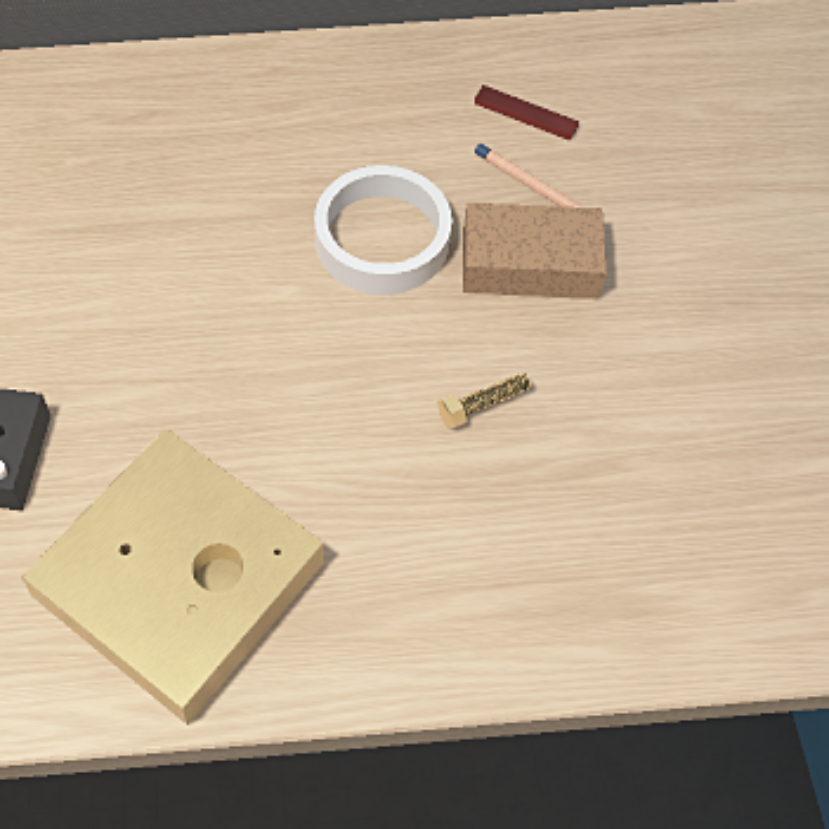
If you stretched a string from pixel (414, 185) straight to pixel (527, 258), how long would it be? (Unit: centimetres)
10.0

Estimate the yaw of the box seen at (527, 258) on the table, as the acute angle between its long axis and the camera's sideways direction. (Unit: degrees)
1

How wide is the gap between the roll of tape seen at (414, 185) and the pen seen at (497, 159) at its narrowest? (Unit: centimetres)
5.5

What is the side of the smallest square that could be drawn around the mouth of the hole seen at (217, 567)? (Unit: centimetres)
2.9

